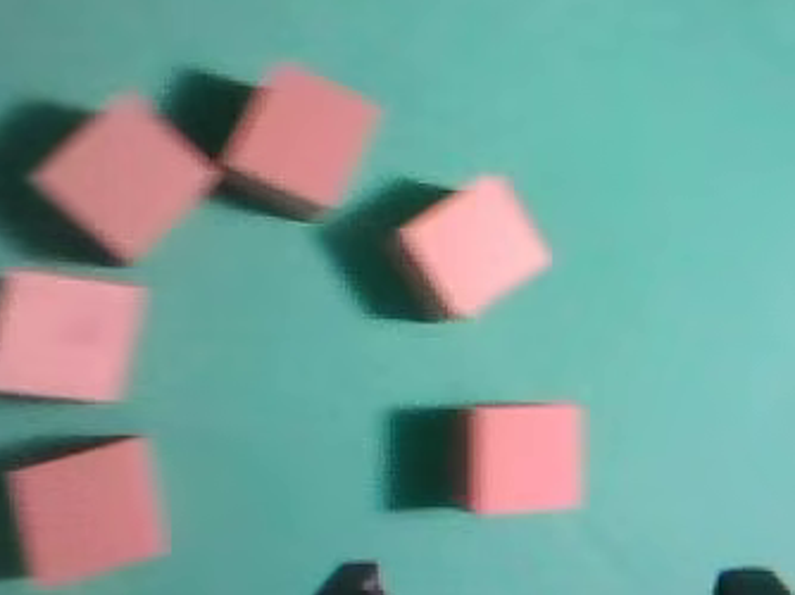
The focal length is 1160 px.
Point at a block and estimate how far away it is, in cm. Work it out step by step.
Location: (127, 177)
Edge pixels: (79, 225), (174, 129)
Size in the image = sqrt((174 - 79)**2 + (225 - 129)**2) = 135 px
True size ~ 3.3 cm
Distance from the camera = focal length * true size / size in the image = 1160 * 3.3 / 135 = 28.4 cm
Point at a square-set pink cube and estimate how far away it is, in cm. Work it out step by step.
Location: (63, 332)
Edge pixels: (52, 398), (70, 276)
Size in the image = sqrt((70 - 52)**2 + (398 - 276)**2) = 123 px
True size ~ 3.0 cm
Distance from the camera = focal length * true size / size in the image = 1160 * 3.0 / 123 = 28.3 cm
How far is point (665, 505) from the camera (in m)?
0.37
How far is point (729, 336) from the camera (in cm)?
37.7
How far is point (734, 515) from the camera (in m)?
0.38
